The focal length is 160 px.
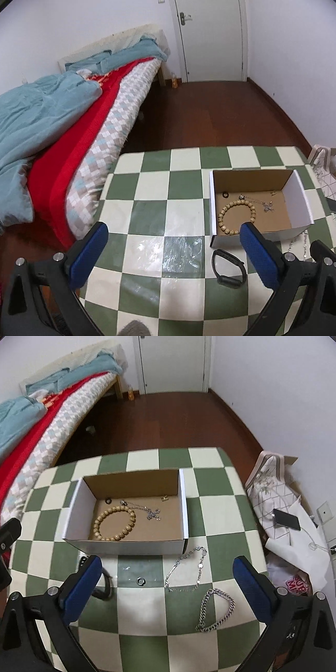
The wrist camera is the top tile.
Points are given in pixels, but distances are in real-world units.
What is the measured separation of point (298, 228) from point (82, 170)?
0.522 metres

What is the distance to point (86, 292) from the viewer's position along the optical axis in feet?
0.707

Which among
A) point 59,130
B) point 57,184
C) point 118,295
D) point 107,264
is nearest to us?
point 118,295

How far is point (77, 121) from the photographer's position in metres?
0.592

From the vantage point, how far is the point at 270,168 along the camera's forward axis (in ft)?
1.133

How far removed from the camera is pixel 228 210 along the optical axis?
0.296 meters

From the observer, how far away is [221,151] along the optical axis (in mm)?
408

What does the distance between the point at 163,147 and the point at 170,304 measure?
3.363 feet

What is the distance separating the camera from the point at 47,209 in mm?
329

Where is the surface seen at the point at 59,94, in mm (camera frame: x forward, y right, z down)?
(599, -539, -375)

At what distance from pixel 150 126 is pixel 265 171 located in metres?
1.208

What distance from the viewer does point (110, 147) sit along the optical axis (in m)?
0.520

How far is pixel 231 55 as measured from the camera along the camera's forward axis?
1633 millimetres

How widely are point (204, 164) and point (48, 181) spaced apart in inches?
17.42

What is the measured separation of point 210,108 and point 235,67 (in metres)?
1.043

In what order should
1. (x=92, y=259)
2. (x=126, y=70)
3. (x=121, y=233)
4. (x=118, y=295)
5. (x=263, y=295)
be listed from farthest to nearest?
(x=126, y=70) > (x=121, y=233) > (x=118, y=295) > (x=263, y=295) > (x=92, y=259)

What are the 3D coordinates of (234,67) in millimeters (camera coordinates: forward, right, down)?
(1771, 902, -1411)

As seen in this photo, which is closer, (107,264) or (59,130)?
(107,264)

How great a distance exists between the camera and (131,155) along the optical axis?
45.6cm

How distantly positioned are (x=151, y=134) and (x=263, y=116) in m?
1.059

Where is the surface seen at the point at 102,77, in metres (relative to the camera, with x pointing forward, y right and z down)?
(1.298, -0.645, -0.902)

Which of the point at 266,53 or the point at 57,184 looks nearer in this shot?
the point at 57,184

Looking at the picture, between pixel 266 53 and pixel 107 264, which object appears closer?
pixel 107 264
